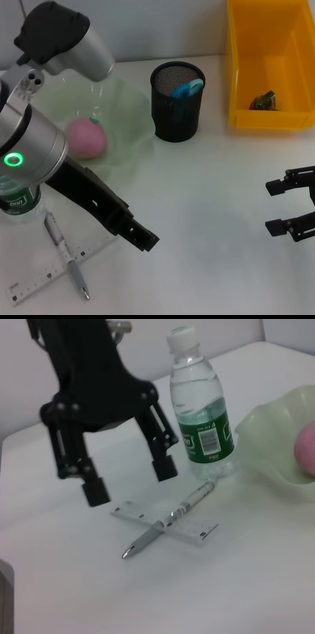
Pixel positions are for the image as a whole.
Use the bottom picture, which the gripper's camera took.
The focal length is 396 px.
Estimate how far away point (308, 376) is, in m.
0.673
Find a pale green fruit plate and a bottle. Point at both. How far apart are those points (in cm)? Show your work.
Pale green fruit plate: pixel (280, 425), depth ≈ 49.9 cm
Bottle: pixel (201, 417), depth ≈ 43.7 cm
Gap in the image plane ≈ 10.1 cm
Depth gap = 49.9 - 43.7 = 6.2 cm
Distance = sqrt(gap in the image plane^2 + depth gap^2) = sqrt(10.1^2 + 6.2^2) = 11.9 cm
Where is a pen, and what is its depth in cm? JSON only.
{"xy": [168, 519], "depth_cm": 43.0}
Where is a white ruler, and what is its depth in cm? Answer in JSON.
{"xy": [194, 530], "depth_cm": 41.4}
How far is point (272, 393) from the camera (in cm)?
65.3
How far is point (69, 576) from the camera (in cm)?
40.9
